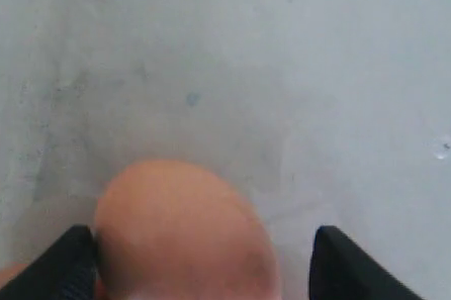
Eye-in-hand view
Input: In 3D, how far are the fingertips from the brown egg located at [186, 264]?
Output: 1.1 centimetres
